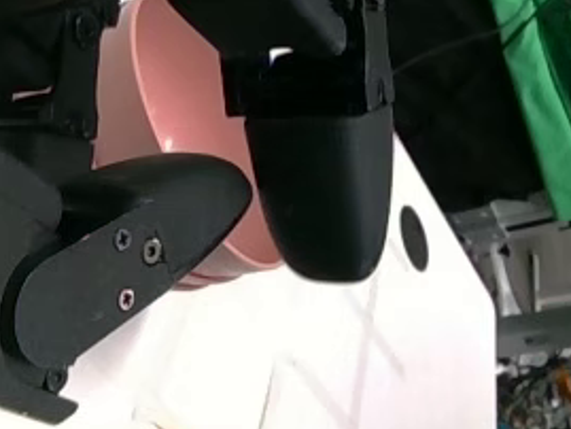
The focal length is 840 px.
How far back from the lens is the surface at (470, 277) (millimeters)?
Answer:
865 mm
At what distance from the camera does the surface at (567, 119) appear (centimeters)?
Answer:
108.9 cm
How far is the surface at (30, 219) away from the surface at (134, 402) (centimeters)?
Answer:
29.2 cm
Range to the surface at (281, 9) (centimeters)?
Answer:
12.1 cm
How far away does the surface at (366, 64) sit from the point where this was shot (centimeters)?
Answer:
13.5 cm
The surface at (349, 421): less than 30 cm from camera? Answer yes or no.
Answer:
no
